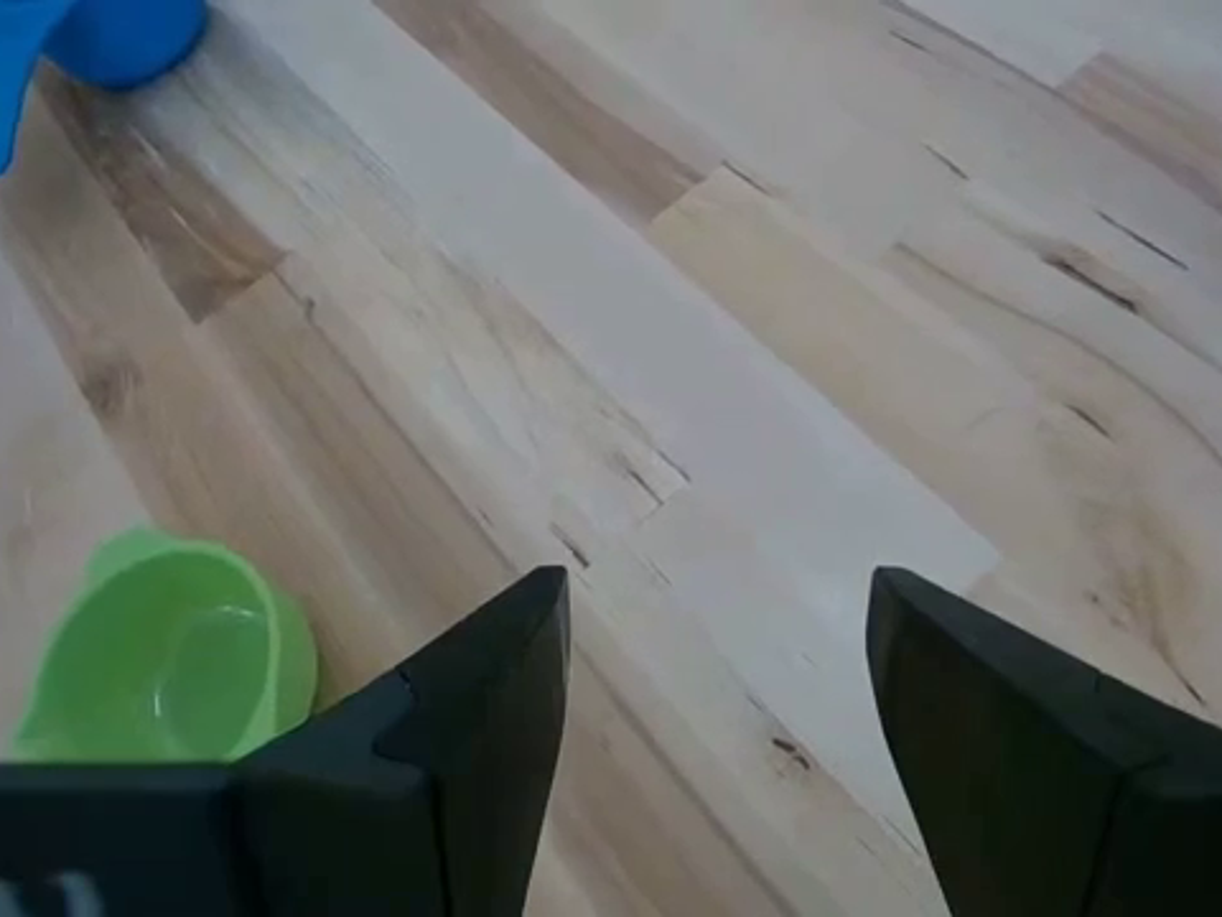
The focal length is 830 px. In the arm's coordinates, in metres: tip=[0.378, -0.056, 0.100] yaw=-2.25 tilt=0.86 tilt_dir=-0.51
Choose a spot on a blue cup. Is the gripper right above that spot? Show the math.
Blue cup: at (115, 39)
Where the gripper would land: (775, 742)
Error right in the picture ≈ -0.239 m
Error up in the picture ≈ 0.269 m
Picture right, in the arm's axes = (cos(yaw), sin(yaw)) = (cos(-2.25), sin(-2.25)) = (-0.628, -0.778)
Picture up, in the arm's axes = (-sin(yaw), cos(yaw)) = (0.778, -0.628)
Move = error right × picture right + error up × picture up = -0.239 × (-0.628, -0.778) + 0.269 × (0.778, -0.628) = (0.359, 0.017) m
Goal = tip + move = (0.378, -0.056) + (0.359, 0.017) = (0.737, -0.039) m
Distance to move = √(0.359² + 0.017²) = 0.359 m
Lined up (within 0.02 m)? 0.359 ≥ 0.02, so no
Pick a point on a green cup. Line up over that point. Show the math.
Green cup: at (179, 673)
Where the gripper would land: (775, 742)
Error right in the picture ≈ -0.161 m
Error up in the picture ≈ 0.021 m
Picture right, in the arm's axes = (cos(yaw), sin(yaw)) = (cos(-2.25), sin(-2.25)) = (-0.628, -0.778)
Picture up, in the arm's axes = (-sin(yaw), cos(yaw)) = (0.778, -0.628)
Move = error right × picture right + error up × picture up = -0.161 × (-0.628, -0.778) + 0.021 × (0.778, -0.628) = (0.117, 0.112) m
Goal = tip + move = (0.378, -0.056) + (0.117, 0.112) = (0.495, 0.056) m
Distance to move = √(0.117² + 0.112²) = 0.162 m
Lined up before moving (within 0.02 m)? 0.162 ≥ 0.02, so no
